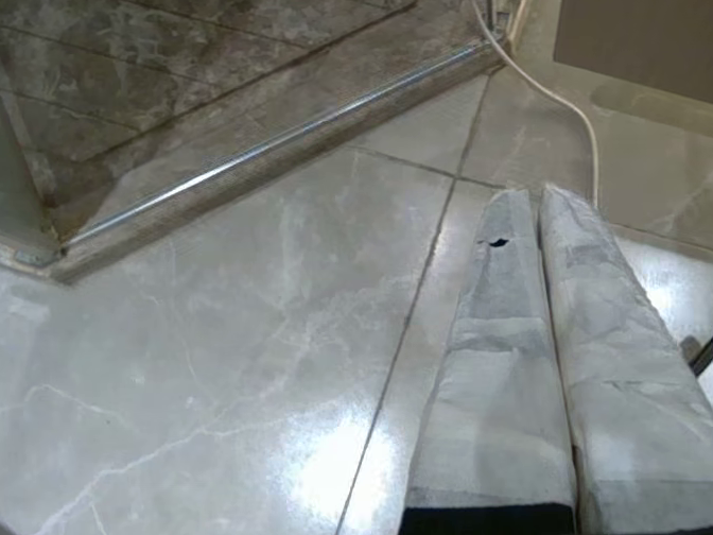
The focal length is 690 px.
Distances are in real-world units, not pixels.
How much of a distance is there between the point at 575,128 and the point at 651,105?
0.330 feet

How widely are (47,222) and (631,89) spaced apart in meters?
0.694

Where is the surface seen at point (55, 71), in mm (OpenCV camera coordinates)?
(-359, -240, 893)

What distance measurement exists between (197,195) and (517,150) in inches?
14.73

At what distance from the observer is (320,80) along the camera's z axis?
835mm

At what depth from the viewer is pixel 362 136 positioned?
32.57 inches

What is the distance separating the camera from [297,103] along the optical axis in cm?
83.2

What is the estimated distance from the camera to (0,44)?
91.4cm

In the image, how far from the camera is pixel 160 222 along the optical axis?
827 mm

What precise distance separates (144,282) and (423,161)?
348 mm

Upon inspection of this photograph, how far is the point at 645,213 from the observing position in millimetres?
757

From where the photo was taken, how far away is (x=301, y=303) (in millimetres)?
799

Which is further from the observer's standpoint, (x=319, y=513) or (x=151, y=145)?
(x=151, y=145)

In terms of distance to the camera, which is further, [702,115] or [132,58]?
[132,58]

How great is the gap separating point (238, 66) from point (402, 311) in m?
0.361

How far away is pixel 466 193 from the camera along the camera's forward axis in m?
0.794

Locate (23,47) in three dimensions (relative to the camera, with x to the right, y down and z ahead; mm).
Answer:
(-401, -272, 908)

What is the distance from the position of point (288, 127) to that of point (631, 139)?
16.12 inches

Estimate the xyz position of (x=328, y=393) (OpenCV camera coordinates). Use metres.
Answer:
(-0.028, 0.137, 0.774)

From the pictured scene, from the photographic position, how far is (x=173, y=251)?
0.835 meters

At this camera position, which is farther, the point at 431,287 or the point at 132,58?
the point at 132,58
